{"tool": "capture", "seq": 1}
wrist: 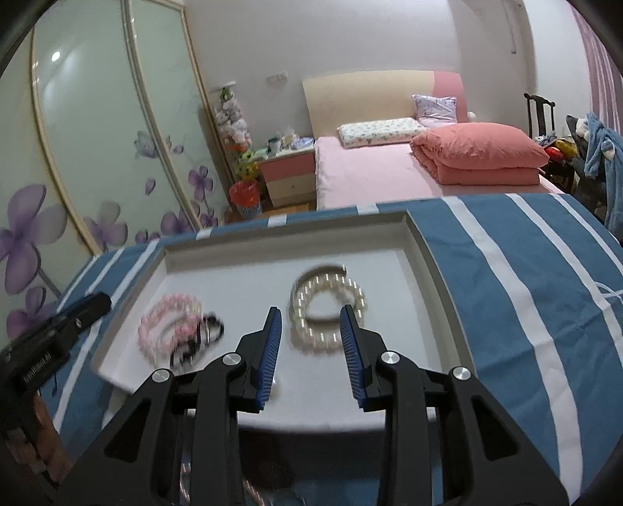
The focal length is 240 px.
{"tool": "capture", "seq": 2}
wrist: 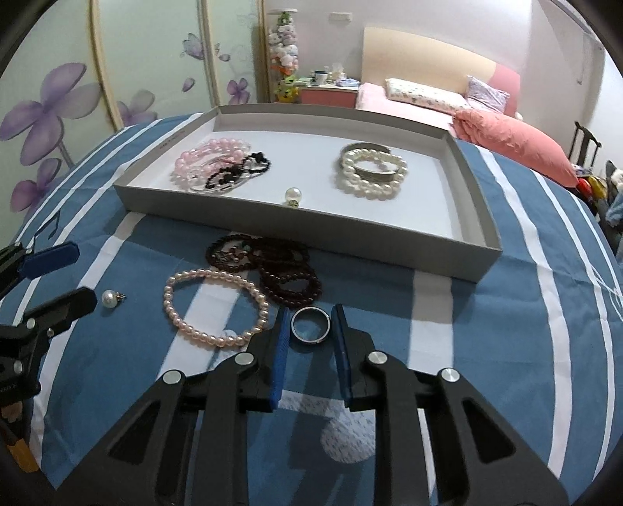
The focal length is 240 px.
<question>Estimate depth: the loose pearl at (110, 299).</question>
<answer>0.122 m</answer>
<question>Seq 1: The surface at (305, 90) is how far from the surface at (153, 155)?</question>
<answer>1.290 m</answer>
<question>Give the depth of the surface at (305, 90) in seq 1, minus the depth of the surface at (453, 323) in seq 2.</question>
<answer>1.549 m</answer>
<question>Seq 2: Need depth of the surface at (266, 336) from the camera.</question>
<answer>0.093 m</answer>
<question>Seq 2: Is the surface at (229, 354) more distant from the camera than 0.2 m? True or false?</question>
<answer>False</answer>
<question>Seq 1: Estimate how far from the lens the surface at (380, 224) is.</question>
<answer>0.254 m</answer>
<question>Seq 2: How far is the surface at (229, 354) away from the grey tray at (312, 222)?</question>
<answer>0.086 m</answer>
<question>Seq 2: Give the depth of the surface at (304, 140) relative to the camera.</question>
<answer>0.261 m</answer>
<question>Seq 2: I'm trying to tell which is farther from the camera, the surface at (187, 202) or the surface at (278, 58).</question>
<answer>The surface at (278, 58)</answer>
